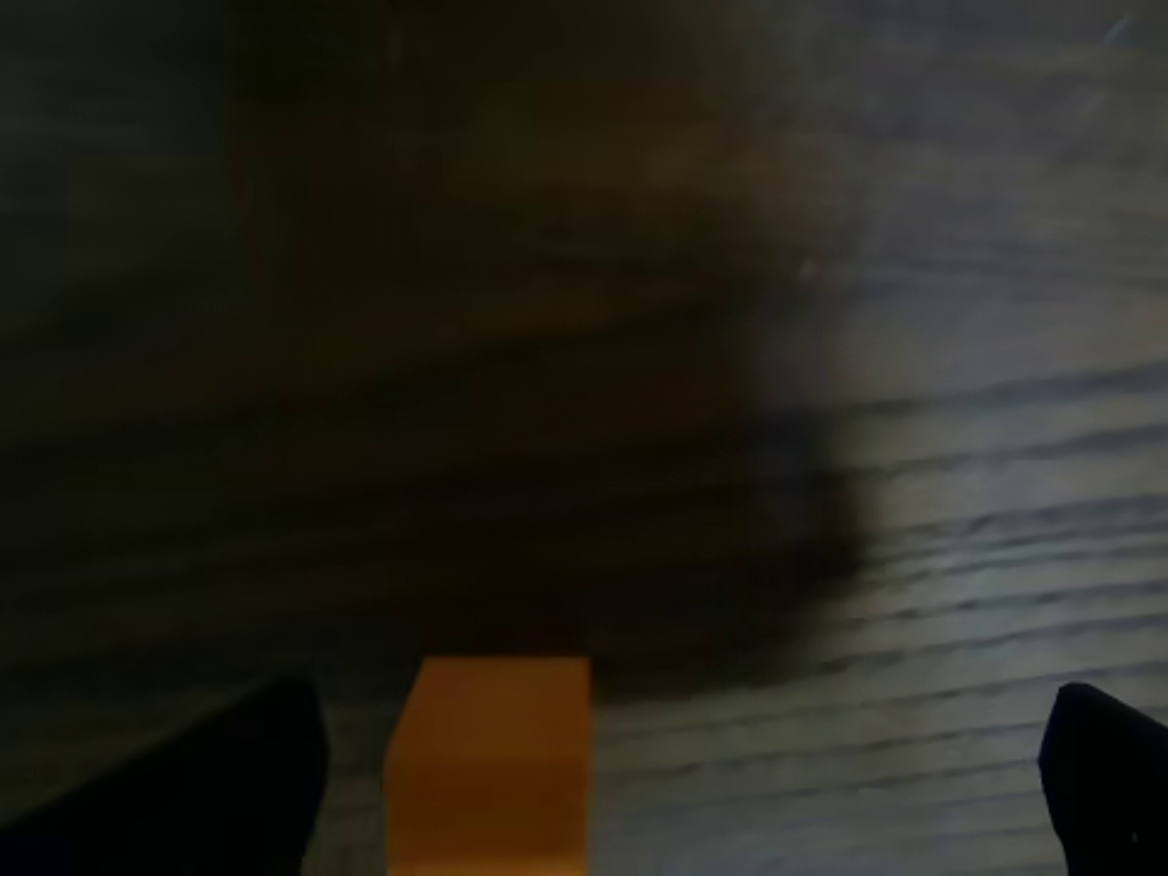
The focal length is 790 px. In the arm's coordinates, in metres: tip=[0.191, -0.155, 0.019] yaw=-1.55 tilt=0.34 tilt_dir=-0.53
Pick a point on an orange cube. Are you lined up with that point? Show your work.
Orange cube: pixel (490, 755)
Going straight down, the gripper lands at: (653, 632)
Gap right in the image ~ -0.023 m
Gap up in the image ~ -0.004 m
Image right, in the arm's axes = (cos(yaw), sin(yaw)) = (cos(-1.55), sin(-1.55)) = (0.021, -1.000)
Image up, in the arm's axes = (-sin(yaw), cos(yaw)) = (1.000, 0.021)
Move = gap right * image right + gap up * image up = -0.023 * (0.021, -1.000) + (-0.004) * (1.000, 0.021) = (-0.004, 0.023) m
Target = tip + move = (0.191, -0.155) + (-0.004, 0.023) = (0.187, -0.132) m
Distance to move = sqrt((-0.004)**2 + 0.023**2) = 0.023 m
Lined up (within 0.02 m)? 0.023 >= 0.02, so no
